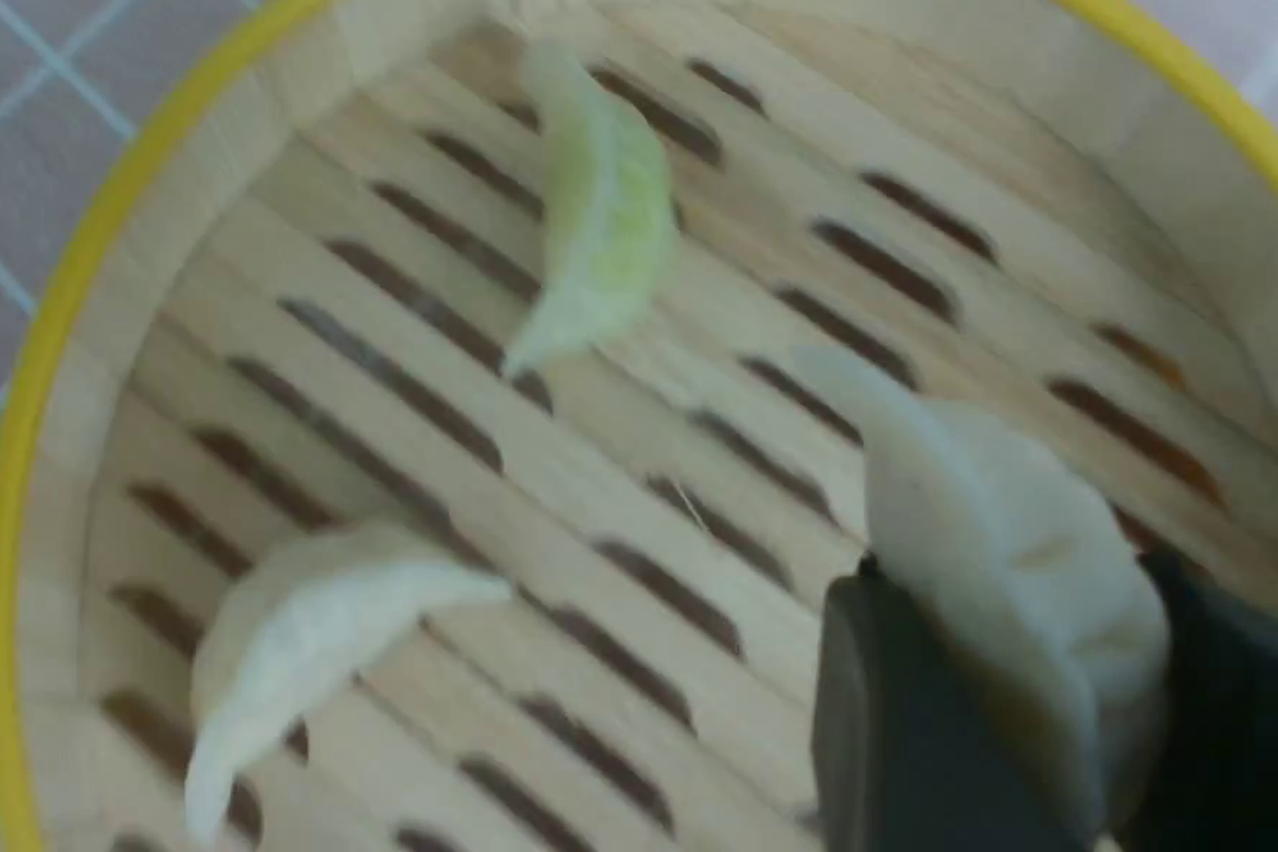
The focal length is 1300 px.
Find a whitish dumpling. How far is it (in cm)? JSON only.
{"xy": [993, 526], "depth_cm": 10.1}
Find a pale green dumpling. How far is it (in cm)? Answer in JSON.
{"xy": [609, 223], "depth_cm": 22.7}
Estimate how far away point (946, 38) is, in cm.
23.5
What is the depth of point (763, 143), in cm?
24.6
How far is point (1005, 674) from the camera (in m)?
0.098
